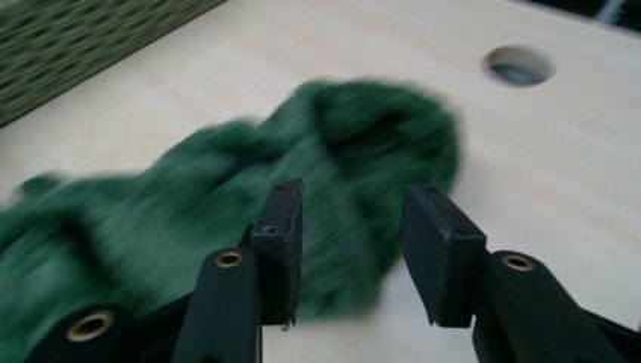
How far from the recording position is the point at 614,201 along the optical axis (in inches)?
7.36

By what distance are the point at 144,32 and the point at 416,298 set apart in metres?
0.330

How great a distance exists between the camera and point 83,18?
10.87 inches

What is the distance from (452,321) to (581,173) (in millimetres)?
182

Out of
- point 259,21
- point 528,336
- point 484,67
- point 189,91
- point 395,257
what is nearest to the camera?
point 528,336

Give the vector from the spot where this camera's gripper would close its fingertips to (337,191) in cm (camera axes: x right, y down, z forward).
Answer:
(0.0, -0.2, 4.9)

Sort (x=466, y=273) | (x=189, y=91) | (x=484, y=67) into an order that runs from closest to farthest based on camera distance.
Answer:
(x=466, y=273)
(x=484, y=67)
(x=189, y=91)

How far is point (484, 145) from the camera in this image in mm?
216

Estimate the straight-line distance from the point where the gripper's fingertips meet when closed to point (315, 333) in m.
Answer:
0.092

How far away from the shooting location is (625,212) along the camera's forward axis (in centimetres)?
18.3

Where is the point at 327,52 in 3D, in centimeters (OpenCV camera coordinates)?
(0.6, -11.1, 28.3)

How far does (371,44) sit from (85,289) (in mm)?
265

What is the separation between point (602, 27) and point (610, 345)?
319mm

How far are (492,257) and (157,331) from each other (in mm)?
69

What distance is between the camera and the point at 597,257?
0.173m

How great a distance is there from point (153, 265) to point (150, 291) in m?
0.013

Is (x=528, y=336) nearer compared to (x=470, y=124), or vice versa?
(x=528, y=336)

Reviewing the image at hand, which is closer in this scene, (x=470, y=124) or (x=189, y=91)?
(x=470, y=124)

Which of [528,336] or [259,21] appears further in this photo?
[259,21]

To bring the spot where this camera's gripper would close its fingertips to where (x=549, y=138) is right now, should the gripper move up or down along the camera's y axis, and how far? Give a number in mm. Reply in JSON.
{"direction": "up", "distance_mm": 35}

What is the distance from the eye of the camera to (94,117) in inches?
10.79

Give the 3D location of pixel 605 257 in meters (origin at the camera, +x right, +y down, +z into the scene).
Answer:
(0.151, 0.041, 0.172)

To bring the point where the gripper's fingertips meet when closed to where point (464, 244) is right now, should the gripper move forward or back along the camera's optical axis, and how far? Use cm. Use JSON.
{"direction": "back", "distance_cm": 4.3}

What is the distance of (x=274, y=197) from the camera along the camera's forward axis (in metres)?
0.089

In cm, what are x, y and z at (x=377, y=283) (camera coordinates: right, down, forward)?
(3.0, 5.4, 17.4)

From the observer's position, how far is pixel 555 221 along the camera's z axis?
0.607 ft

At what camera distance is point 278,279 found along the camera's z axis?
0.240ft
